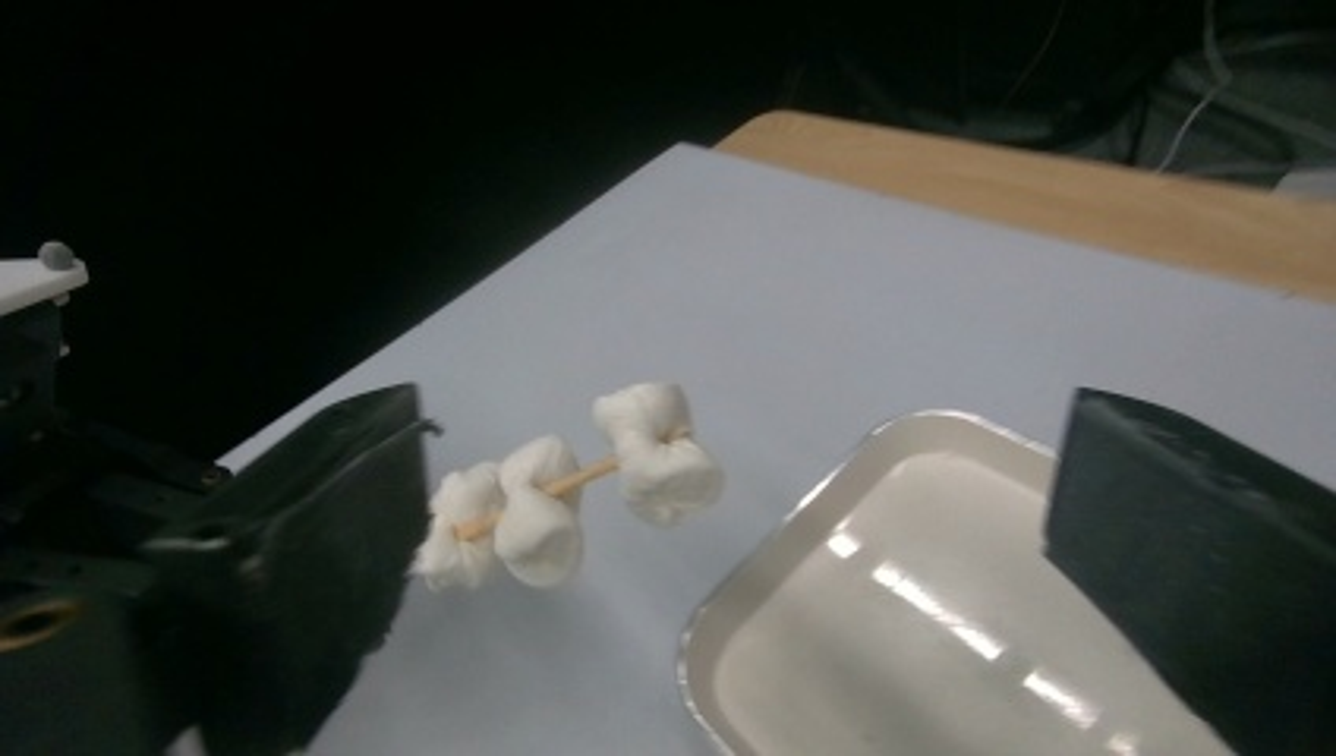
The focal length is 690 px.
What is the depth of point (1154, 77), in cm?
140.6
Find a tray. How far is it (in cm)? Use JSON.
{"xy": [896, 637], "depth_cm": 22.8}
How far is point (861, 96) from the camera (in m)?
1.357
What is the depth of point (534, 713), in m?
0.251
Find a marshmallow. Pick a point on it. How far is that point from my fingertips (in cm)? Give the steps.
Where the fingertips would meet: pixel (721, 417), depth: about 11.2 cm
Marshmallow: pixel (540, 540), depth: about 14.0 cm
Ahead = object depth - fingertip depth = 14.0 - 11.2 = 2.8 cm
Right of the fingertips: about -3.5 cm
Down from the fingertips: about 2.7 cm
Straight-line distance = sqrt(ahead^2 + right^2 + down^2) = sqrt(2.8^2 + (-3.5)^2 + 2.7^2) = 5.2 cm
